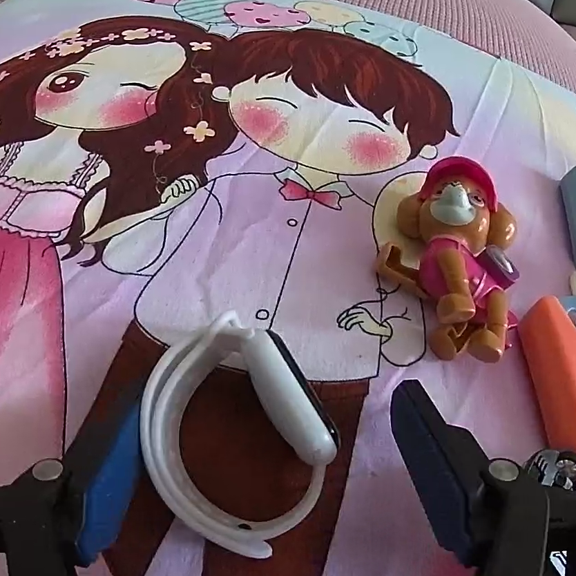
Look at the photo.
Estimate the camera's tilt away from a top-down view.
34°.
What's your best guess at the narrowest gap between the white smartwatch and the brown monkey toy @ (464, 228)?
5.1cm.
